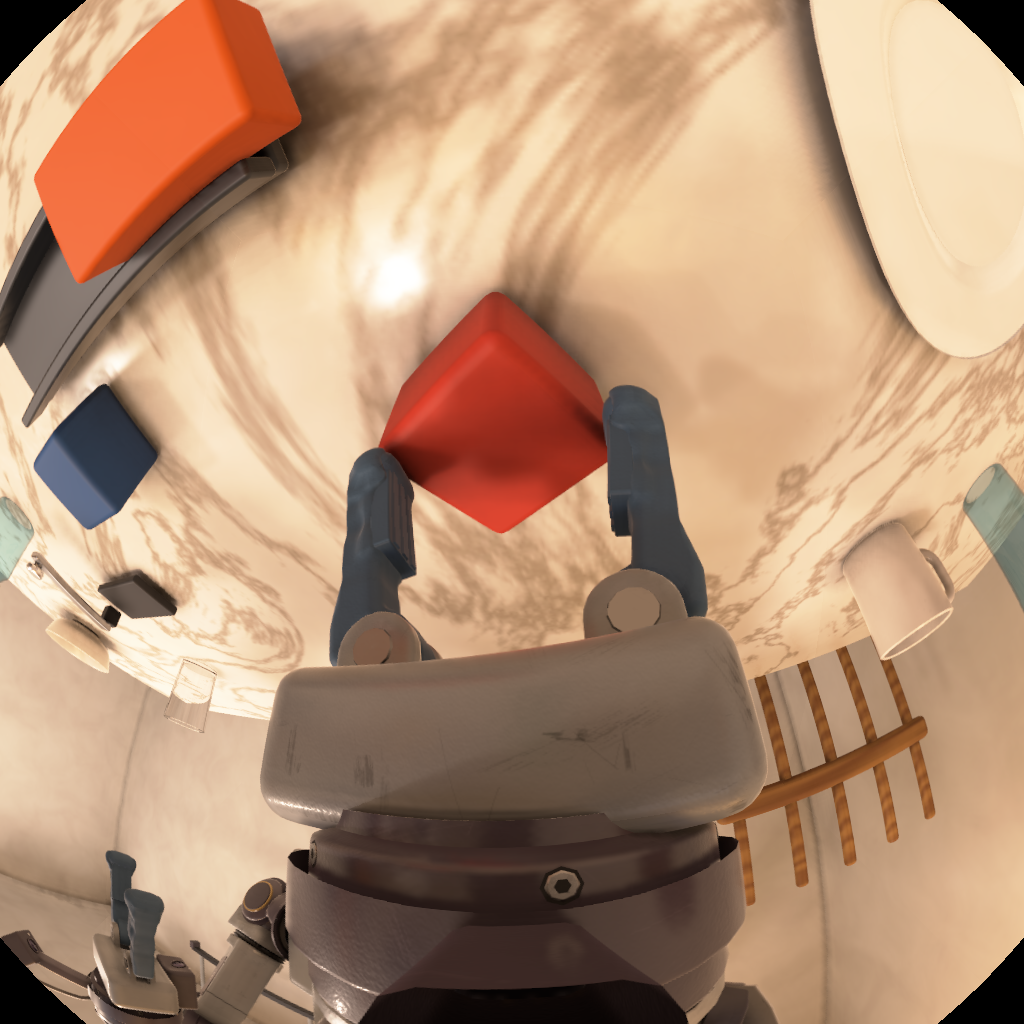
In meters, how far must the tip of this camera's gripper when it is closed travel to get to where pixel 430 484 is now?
0.029

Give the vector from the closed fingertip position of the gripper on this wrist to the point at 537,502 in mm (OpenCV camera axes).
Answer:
(12, 17, 19)

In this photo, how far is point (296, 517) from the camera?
0.214 metres

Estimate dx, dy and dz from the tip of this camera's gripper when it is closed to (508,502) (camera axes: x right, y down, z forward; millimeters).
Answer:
(2, 17, 19)

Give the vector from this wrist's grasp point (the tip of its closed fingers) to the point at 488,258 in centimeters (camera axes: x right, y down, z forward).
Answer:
(-0.5, -6.9, 0.1)

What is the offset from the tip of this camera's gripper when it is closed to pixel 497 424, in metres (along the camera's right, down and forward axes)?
(-0.001, -0.005, -0.005)

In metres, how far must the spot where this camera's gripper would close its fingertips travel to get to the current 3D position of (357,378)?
0.079

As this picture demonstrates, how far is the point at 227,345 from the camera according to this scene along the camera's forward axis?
0.442ft

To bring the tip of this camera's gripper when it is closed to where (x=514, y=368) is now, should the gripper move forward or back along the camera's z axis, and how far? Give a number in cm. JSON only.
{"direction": "back", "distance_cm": 1.8}

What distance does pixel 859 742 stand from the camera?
36.75 inches

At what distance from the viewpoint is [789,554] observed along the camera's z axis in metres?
0.259

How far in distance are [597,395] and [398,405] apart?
72 millimetres

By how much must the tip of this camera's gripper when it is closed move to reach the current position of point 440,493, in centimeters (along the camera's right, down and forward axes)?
(-2.1, 1.4, 1.5)

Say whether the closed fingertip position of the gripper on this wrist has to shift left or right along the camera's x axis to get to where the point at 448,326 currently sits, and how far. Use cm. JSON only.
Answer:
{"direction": "left", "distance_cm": 2.1}

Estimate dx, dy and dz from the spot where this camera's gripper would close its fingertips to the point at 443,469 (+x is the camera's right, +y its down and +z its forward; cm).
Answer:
(-1.9, 0.7, 0.7)

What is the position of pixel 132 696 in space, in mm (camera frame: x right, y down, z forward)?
(-4065, 1976, 2585)

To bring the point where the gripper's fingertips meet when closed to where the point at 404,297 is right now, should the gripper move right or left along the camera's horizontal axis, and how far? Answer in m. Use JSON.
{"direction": "left", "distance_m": 0.037}

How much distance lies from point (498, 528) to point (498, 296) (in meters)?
0.084

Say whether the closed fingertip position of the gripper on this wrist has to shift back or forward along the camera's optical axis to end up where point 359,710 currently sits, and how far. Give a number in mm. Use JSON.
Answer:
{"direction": "back", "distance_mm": 73}

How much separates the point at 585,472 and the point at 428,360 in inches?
2.75
